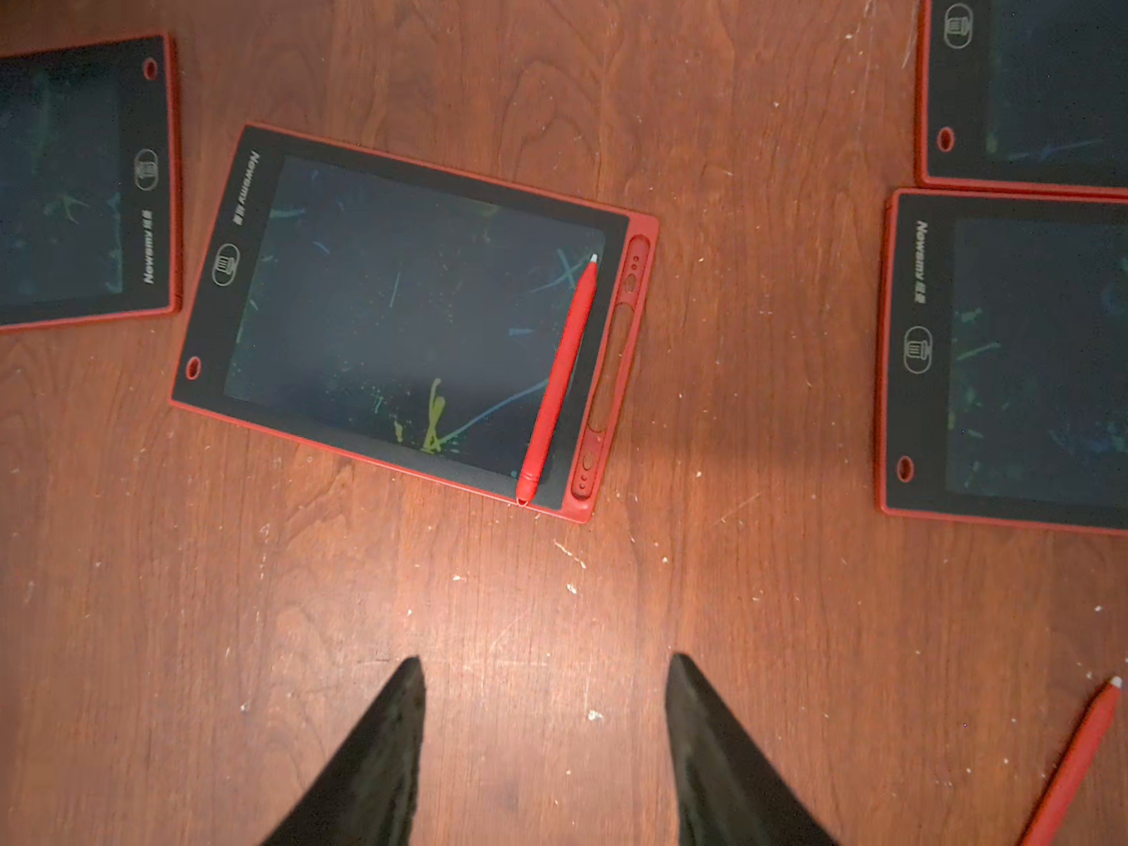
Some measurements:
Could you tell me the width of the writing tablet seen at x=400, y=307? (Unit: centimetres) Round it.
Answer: Something like 14 centimetres.
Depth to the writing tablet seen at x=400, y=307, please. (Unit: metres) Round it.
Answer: I'd estimate 0.24 metres.
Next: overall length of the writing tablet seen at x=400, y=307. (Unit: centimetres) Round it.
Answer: Looks like 22 centimetres.
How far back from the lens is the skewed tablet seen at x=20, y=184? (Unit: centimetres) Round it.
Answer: About 25 centimetres.
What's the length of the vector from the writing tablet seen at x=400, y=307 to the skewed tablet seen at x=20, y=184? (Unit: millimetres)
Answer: approx 210 millimetres
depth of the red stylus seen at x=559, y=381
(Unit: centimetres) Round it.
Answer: I'd estimate 23 centimetres.
